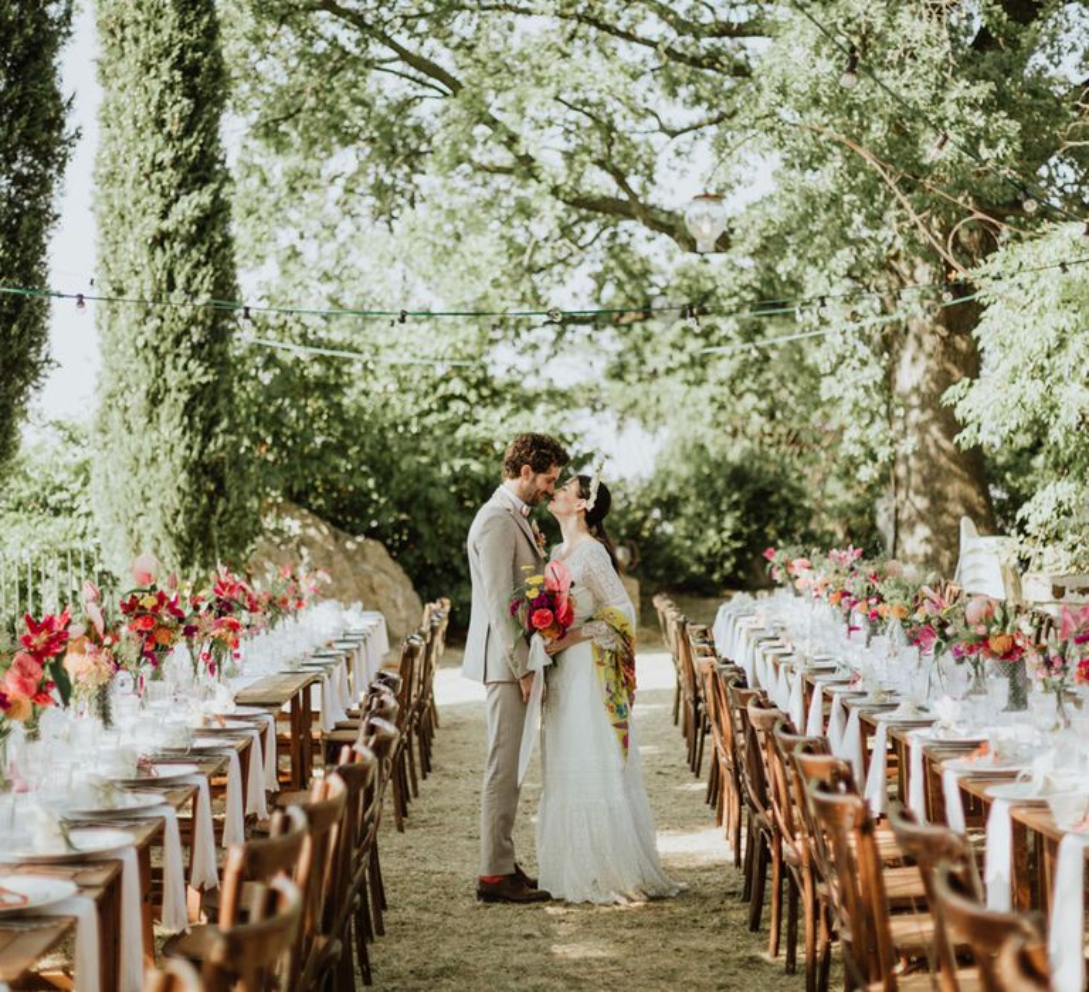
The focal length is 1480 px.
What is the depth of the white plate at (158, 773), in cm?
475.8
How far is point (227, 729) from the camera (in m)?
5.816
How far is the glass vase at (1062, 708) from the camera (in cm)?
483.6
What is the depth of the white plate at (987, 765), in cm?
459.4
